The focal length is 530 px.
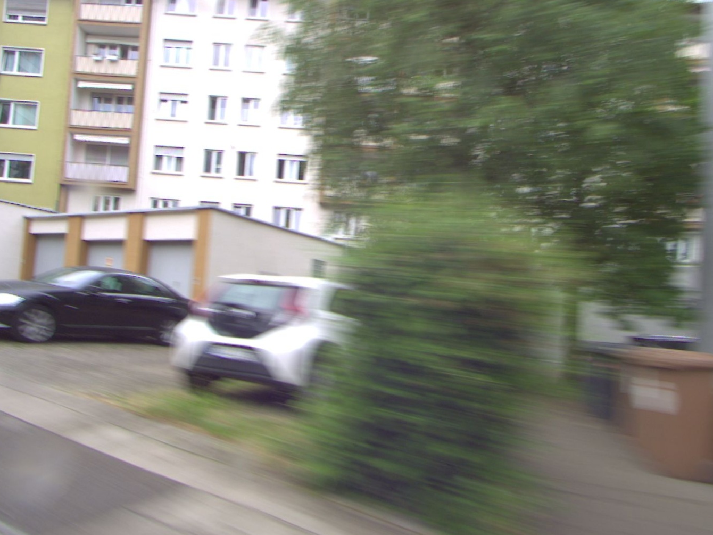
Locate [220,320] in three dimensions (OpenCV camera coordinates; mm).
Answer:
(-1516, 568, 5768)

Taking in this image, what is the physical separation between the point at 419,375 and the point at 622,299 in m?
7.56

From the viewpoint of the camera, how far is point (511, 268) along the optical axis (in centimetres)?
335

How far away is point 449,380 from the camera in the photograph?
3.18 m

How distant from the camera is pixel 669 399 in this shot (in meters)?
4.54

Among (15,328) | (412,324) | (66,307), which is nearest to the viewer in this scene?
(412,324)

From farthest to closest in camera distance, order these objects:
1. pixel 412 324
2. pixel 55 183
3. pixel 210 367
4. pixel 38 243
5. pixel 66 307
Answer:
pixel 55 183 > pixel 38 243 > pixel 66 307 > pixel 210 367 > pixel 412 324

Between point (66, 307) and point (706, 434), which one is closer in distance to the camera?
point (706, 434)

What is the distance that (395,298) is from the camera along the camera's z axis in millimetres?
3498

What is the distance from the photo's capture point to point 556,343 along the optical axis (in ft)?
10.7

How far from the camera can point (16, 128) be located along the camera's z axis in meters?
28.0

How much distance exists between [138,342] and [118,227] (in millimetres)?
7325

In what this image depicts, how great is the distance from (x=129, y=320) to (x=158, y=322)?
721 millimetres

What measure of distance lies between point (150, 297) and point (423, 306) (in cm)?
918

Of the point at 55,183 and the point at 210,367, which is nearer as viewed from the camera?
the point at 210,367

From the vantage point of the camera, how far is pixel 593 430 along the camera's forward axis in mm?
6548

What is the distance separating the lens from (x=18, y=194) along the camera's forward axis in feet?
90.6

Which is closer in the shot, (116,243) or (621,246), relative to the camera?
(621,246)

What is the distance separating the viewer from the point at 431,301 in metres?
3.36

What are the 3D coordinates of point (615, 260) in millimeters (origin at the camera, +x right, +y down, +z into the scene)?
(4880, -126, 10045)

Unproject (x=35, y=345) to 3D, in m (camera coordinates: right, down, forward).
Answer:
(-5.46, 1.29, 8.77)

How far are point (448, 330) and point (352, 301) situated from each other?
708 millimetres

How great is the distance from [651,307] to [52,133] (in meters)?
29.3
